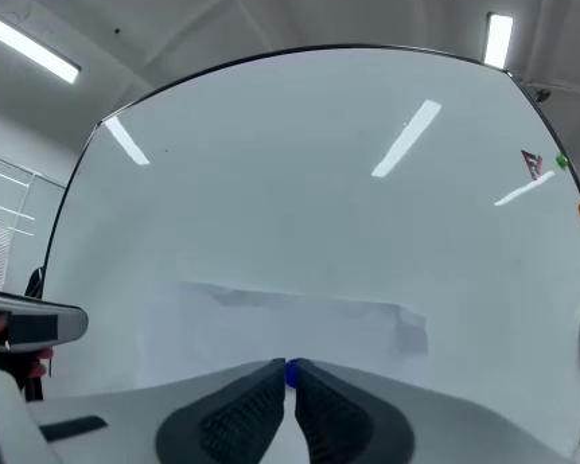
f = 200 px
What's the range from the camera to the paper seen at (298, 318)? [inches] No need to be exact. 8 in
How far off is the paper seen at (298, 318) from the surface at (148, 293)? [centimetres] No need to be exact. 21 cm
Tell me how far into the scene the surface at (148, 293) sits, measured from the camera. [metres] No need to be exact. 0.24 m
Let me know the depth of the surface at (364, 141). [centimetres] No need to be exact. 26 cm
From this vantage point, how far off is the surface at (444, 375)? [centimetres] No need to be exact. 14 cm
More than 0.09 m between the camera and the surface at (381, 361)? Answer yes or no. yes
